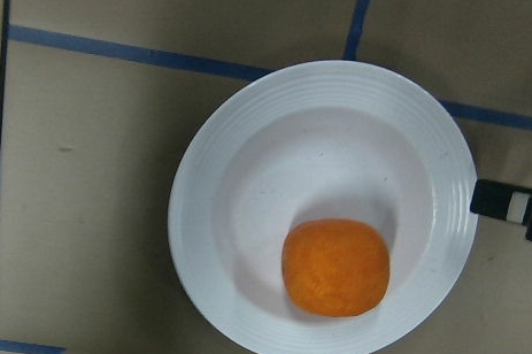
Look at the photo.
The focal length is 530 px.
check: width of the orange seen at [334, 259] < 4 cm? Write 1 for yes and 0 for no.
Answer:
0
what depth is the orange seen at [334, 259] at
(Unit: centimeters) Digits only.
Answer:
36.3
